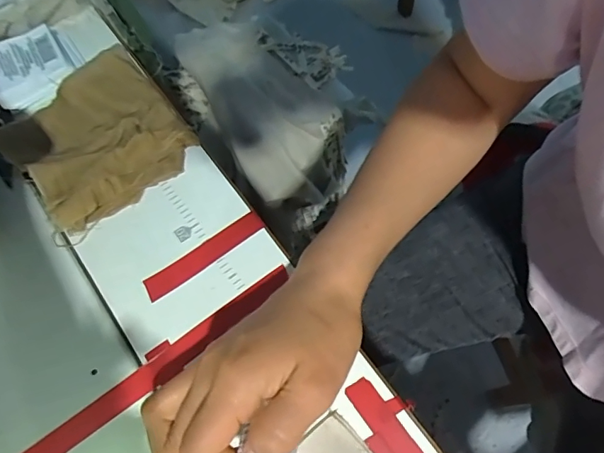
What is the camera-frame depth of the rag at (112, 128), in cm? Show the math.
Opposite edges: (37, 188), (164, 96)
Actual size across the view ≈ 12.1 cm
Size in pixels = √((164 - 37)² + (188 - 96)²) = 157 px
Focal length ≈ 460 px
Distance = focal length · actual size / size in pixels = 460 · 12.1 / 157 = 35.5 cm
